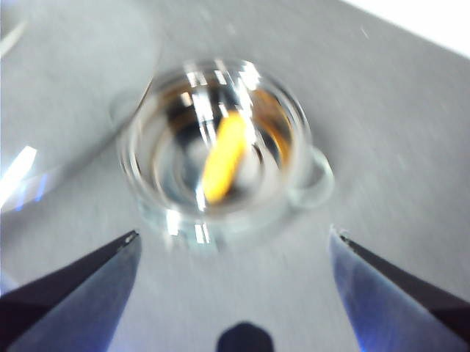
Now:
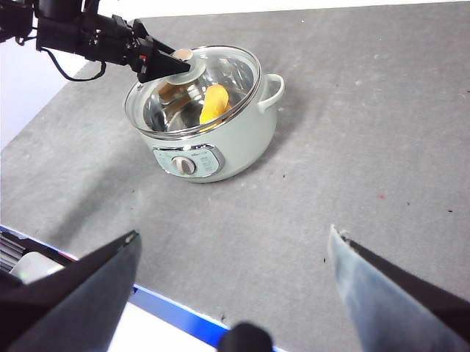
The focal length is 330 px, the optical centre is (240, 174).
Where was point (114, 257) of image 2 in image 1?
on the gripper
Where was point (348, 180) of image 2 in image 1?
hidden
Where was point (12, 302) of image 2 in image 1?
on the gripper
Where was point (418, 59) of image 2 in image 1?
out of view
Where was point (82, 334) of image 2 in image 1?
on the gripper
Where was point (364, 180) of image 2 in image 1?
hidden
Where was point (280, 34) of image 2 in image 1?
[332, 41]
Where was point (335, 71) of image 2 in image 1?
[382, 134]
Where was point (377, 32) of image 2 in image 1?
[445, 97]
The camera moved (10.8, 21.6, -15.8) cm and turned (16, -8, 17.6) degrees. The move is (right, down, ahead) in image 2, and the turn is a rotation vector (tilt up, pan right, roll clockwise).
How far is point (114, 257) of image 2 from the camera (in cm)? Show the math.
Match in image 1: it moves with the camera, so can't triangulate
Estimated depth ~ 10.2 cm
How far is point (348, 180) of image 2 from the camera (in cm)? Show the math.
Match in image 1: hidden, so can't triangulate
Estimated depth ~ 52.6 cm
